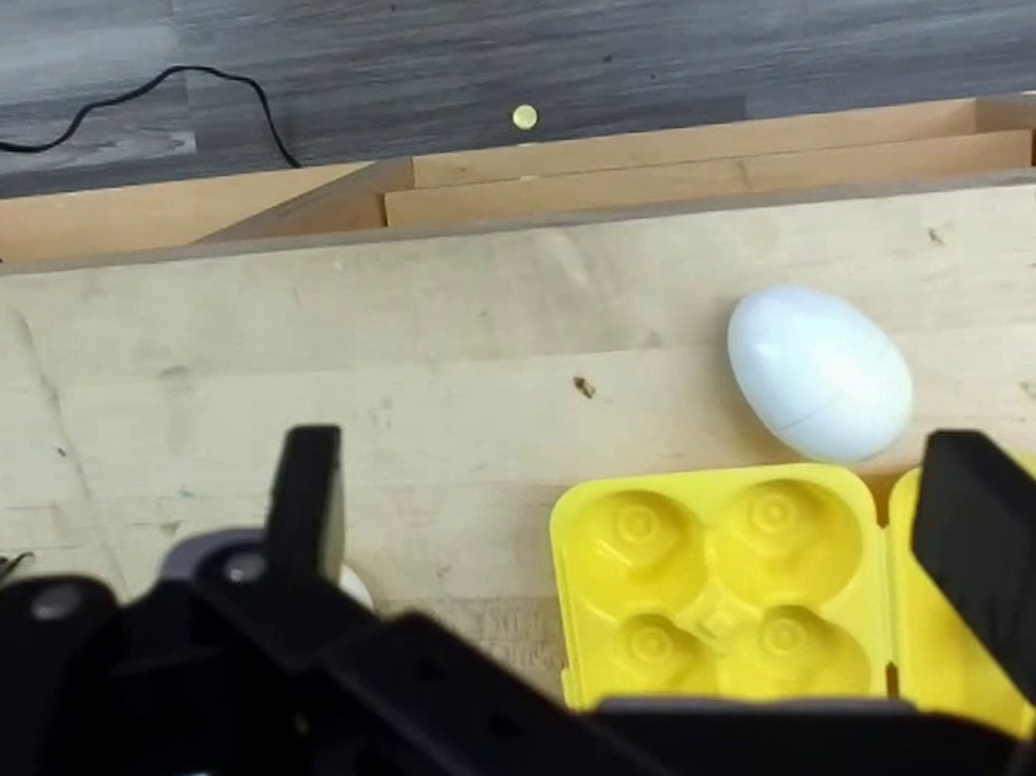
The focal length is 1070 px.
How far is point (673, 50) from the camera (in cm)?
123.5
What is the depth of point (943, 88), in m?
1.195
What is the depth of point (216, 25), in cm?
132.5
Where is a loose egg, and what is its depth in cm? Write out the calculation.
Location: (819, 374)
Edge pixels: (743, 298), (890, 445)
Apparent span = sqrt((890 - 743)**2 + (445 - 298)**2) = 208 px
True span ~ 6.2 cm
Distance from the camera = focal length * true span / apparent span = 1070 * 6.2 / 208 = 31.9 cm
